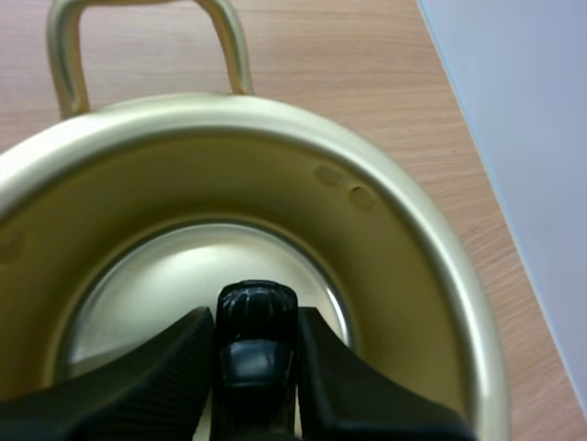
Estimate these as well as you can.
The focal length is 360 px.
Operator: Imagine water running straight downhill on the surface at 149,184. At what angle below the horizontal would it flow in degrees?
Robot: 82
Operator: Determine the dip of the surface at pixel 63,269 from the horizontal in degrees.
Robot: 80
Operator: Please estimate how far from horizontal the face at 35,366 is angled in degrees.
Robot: 68
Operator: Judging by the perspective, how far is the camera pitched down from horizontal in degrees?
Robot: 66
